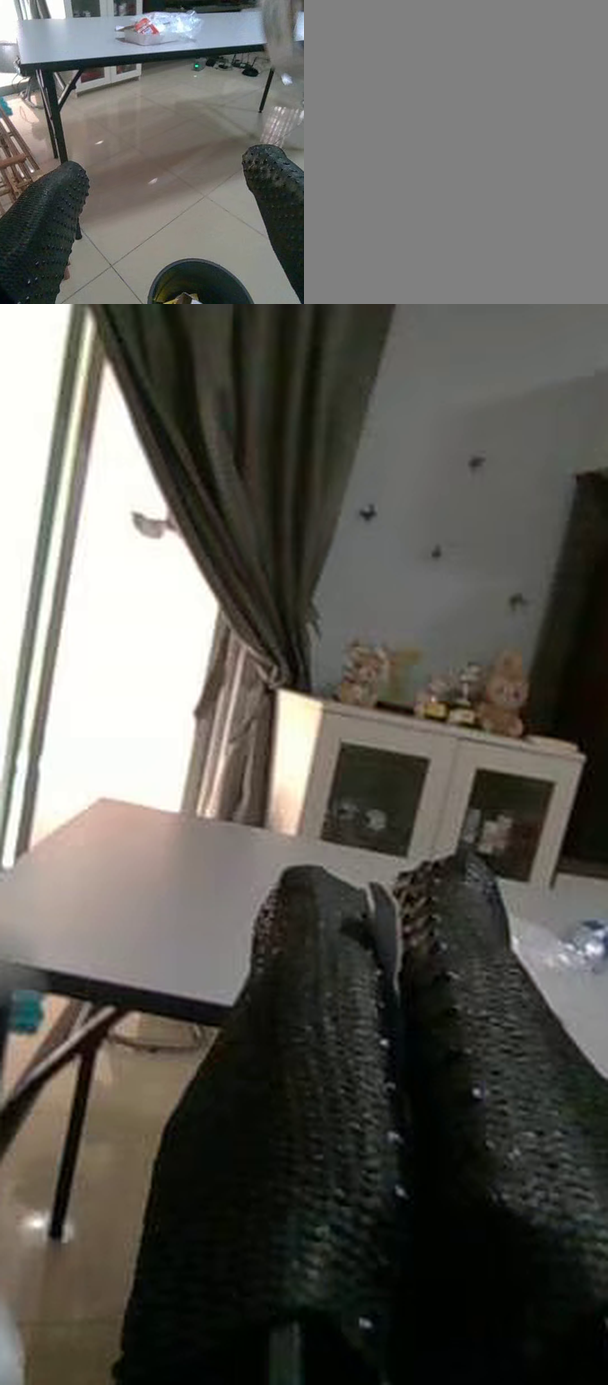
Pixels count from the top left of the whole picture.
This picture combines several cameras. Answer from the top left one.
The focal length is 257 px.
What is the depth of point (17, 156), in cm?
68.2
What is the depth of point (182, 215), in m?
1.134
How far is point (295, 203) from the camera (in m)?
0.071
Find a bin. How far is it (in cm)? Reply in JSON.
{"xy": [199, 285], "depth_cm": 73.7}
